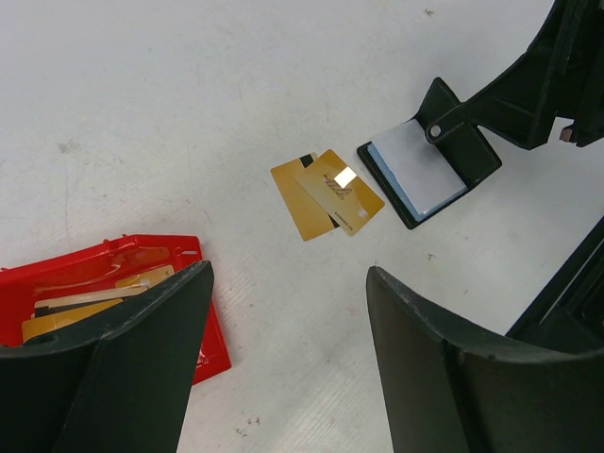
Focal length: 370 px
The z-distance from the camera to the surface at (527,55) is 24.3 cm.
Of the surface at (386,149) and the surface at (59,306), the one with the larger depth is the surface at (386,149).
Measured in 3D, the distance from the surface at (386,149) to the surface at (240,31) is 21.7 cm.
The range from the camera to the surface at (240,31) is 42.6 cm.
